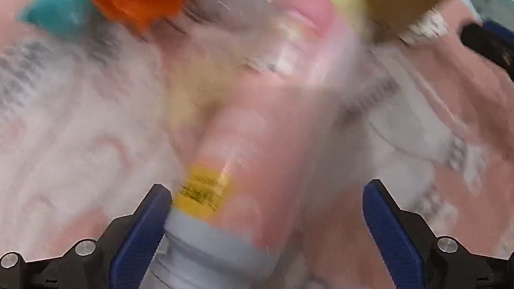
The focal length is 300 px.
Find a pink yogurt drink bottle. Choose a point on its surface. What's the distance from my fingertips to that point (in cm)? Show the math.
Where the fingertips would meet: pixel (268, 187), depth ~ 13.1 cm
Pink yogurt drink bottle: pixel (230, 222), depth ~ 8.9 cm
Ahead = object depth - fingertip depth = 8.9 - 13.1 = -4.2 cm
Right of the fingertips ~ -1.2 cm
Down from the fingertips ~ 0.1 cm
Straight-line distance = sqrt(ahead**2 + right**2 + down**2) = sqrt((-4.2)**2 + (-1.2)**2 + 0.1**2) = 4.4 cm
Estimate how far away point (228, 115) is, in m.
0.11
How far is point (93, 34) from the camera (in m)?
0.15
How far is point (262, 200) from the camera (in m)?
0.10
